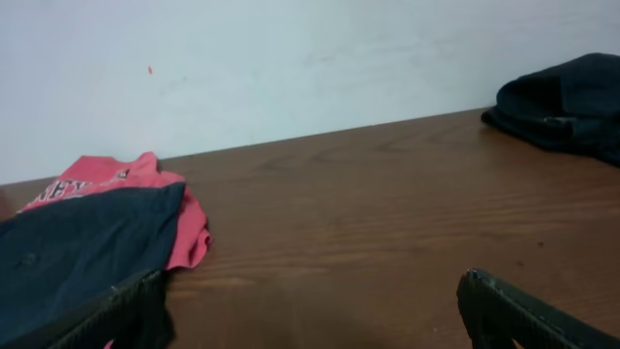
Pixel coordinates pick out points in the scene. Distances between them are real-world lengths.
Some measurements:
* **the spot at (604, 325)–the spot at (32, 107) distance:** 31.8 inches
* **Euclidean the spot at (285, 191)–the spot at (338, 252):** 5.8 inches
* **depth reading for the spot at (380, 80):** 23.3 inches
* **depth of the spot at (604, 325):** 9.5 inches
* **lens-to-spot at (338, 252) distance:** 13.5 inches
